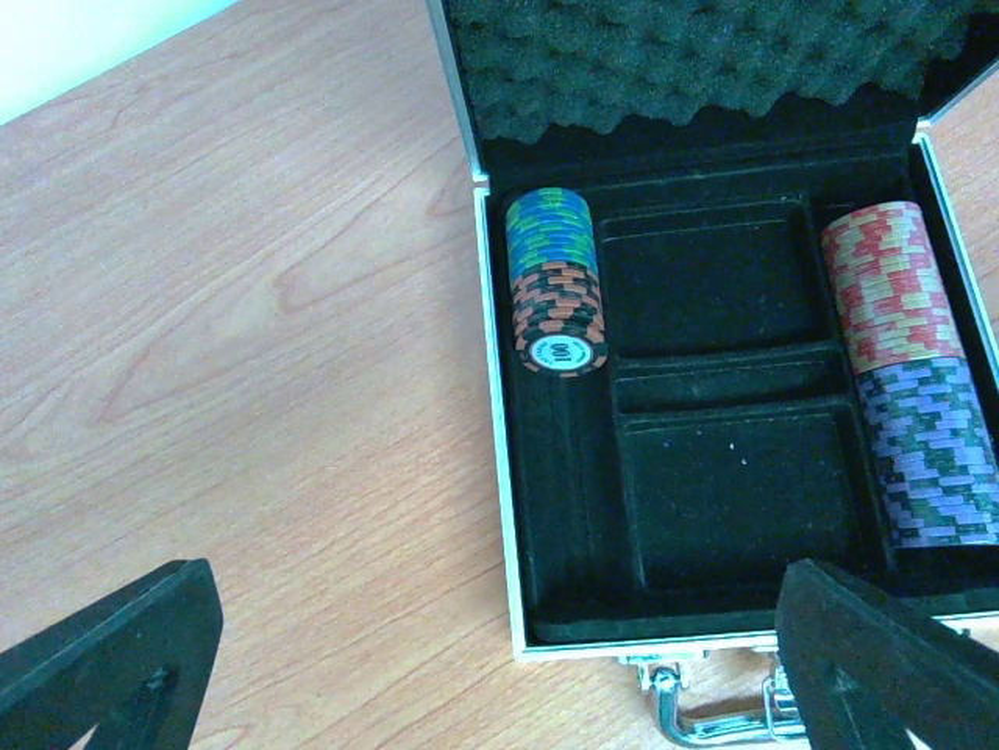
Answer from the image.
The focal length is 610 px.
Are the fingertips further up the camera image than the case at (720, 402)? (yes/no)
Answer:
No.
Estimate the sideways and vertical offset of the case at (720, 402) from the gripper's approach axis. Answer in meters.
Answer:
The gripper should go 0.100 m to the right and 0.054 m down.
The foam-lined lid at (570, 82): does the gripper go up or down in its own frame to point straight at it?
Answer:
Go up.
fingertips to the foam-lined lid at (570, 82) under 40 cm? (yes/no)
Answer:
Yes.
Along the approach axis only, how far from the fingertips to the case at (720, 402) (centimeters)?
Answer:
Still 17.3 cm.
